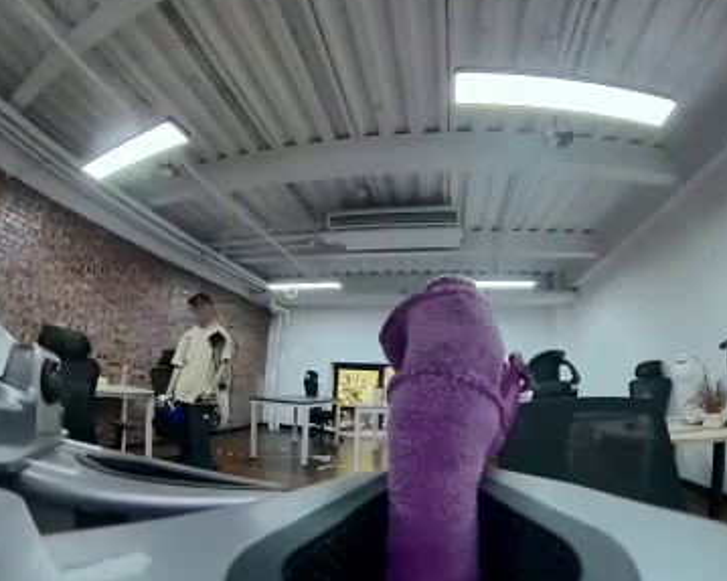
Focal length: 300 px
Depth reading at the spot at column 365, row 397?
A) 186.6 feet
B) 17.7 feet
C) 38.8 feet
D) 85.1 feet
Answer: B) 17.7 feet
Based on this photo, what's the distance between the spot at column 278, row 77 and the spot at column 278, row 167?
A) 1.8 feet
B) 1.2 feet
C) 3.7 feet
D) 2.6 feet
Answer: D) 2.6 feet
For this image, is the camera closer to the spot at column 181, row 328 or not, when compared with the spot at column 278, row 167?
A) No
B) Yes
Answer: A) No
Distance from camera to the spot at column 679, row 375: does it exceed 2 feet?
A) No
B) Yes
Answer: B) Yes
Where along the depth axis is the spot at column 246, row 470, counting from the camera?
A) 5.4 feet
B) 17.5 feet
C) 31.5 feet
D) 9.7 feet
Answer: D) 9.7 feet
